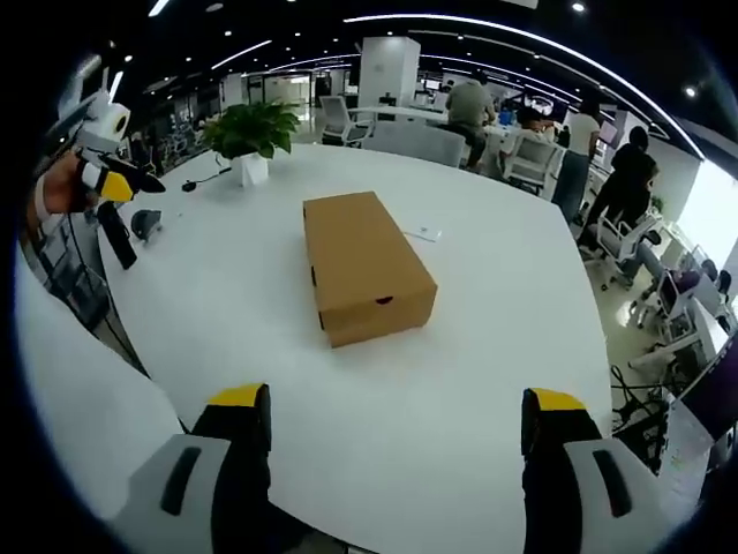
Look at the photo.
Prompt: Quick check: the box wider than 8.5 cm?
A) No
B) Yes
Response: B

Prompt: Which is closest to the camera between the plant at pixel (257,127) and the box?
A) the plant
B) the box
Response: B

